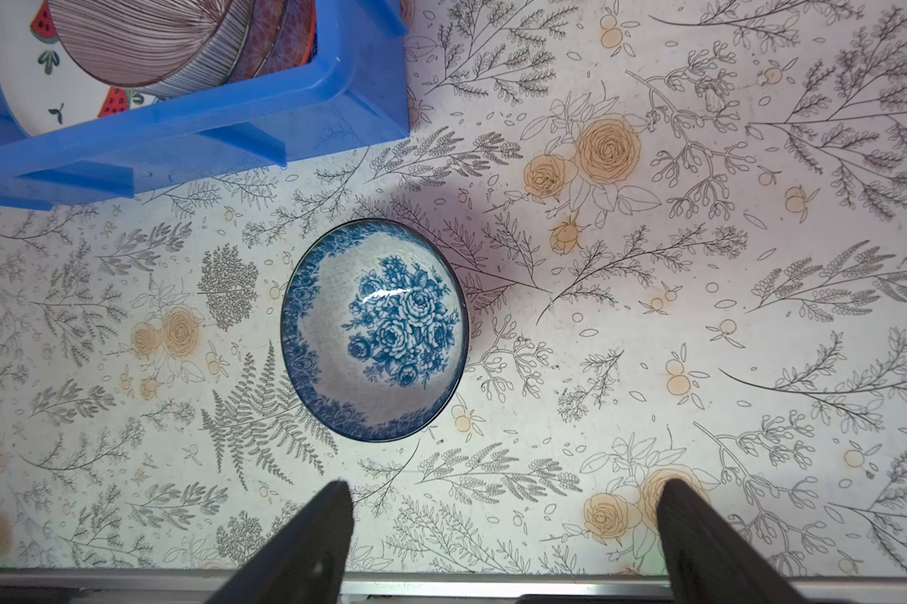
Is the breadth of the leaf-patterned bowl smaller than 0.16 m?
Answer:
Yep
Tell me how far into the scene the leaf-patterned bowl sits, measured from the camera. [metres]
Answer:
0.262 m
